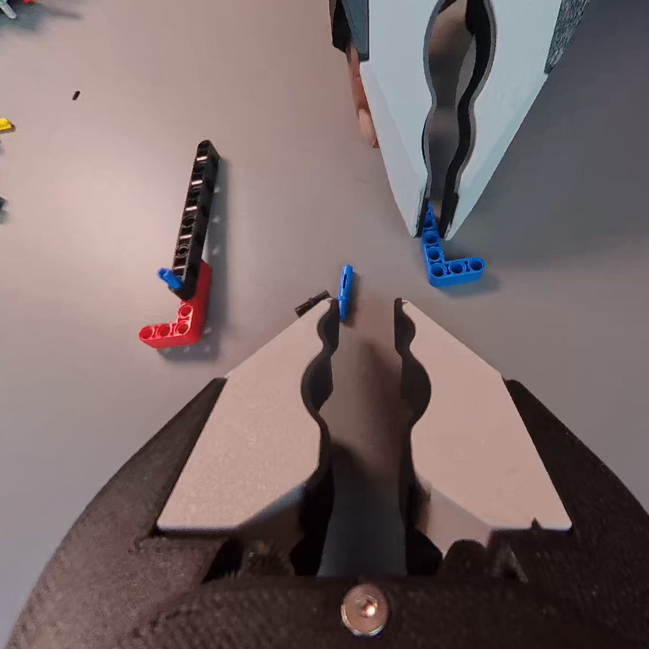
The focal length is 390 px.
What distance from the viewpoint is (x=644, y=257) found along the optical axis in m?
0.154

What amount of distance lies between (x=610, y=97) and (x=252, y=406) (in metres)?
0.229

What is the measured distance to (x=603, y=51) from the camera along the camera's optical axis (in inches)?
7.75

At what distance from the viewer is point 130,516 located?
0.068m

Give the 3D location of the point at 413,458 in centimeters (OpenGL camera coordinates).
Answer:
(1.7, -2.6, -7.3)

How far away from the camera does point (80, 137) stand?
0.230 meters

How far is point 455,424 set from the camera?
0.261 ft

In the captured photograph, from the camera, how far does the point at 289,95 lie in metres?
0.219

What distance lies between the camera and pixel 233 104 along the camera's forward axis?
0.729 ft

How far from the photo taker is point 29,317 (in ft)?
0.629

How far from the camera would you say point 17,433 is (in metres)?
0.172

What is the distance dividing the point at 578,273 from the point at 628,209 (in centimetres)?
4.1

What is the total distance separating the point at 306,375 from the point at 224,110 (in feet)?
0.599

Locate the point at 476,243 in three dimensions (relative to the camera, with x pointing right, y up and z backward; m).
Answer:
(0.069, 0.036, -0.170)

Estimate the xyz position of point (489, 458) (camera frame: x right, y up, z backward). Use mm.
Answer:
(32, -26, -71)

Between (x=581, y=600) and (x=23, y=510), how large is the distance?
0.614ft
